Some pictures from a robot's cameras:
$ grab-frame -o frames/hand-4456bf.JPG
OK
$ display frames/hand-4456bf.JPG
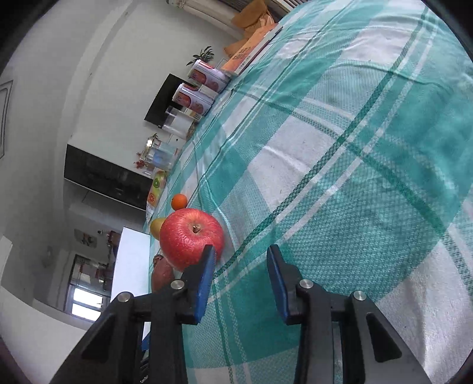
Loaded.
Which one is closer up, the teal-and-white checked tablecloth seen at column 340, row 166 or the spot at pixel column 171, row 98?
The teal-and-white checked tablecloth seen at column 340, row 166.
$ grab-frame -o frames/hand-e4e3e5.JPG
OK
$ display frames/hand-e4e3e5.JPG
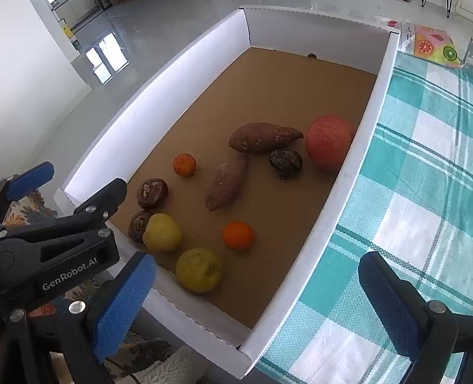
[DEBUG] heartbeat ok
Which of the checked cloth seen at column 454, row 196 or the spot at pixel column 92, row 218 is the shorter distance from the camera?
The spot at pixel column 92, row 218.
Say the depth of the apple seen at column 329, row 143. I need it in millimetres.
253 millimetres.
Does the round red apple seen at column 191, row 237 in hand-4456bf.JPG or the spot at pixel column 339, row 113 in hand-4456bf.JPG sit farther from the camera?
The round red apple seen at column 191, row 237 in hand-4456bf.JPG.
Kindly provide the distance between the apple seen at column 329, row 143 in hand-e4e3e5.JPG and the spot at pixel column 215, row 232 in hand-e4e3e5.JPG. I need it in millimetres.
169 millimetres.
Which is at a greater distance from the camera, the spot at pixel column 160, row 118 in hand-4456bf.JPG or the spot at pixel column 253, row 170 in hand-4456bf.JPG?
The spot at pixel column 160, row 118 in hand-4456bf.JPG.
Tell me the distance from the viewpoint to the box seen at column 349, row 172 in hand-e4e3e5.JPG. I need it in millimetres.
194 millimetres.
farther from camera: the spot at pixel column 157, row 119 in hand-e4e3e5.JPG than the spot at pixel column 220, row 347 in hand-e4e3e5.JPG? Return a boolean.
True
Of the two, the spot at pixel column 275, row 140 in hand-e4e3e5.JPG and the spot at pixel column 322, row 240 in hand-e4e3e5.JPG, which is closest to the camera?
The spot at pixel column 322, row 240 in hand-e4e3e5.JPG.
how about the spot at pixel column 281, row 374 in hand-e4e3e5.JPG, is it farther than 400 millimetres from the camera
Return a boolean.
False
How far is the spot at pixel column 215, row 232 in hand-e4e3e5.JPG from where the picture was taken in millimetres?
300 millimetres.
